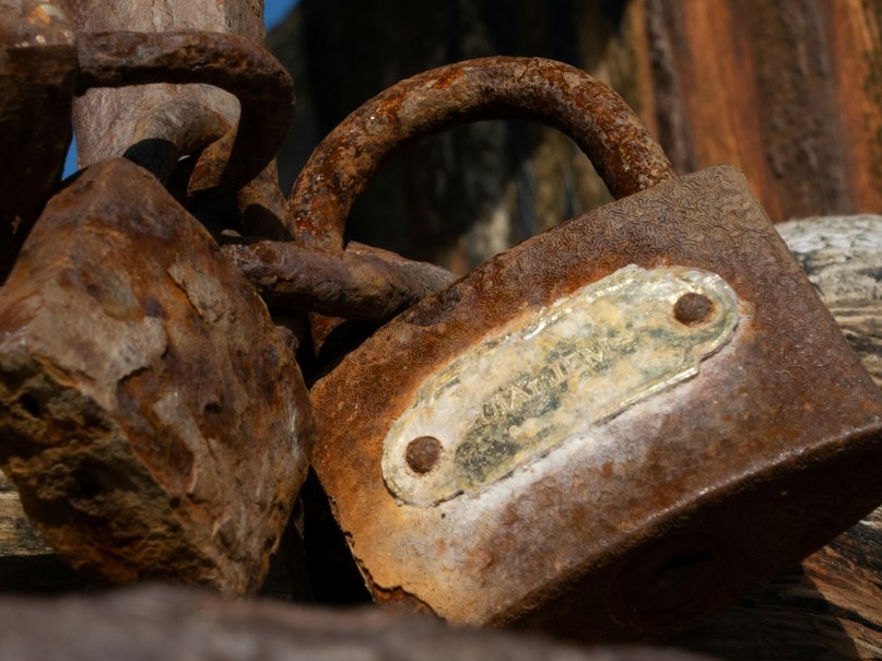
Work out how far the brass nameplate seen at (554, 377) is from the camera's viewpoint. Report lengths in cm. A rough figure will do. 30
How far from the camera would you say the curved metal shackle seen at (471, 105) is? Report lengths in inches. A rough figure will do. 13
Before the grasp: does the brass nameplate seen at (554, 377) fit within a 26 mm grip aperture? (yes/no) yes
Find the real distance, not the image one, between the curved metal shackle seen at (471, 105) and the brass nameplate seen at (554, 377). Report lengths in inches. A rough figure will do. 2
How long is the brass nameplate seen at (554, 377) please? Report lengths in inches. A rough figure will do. 2
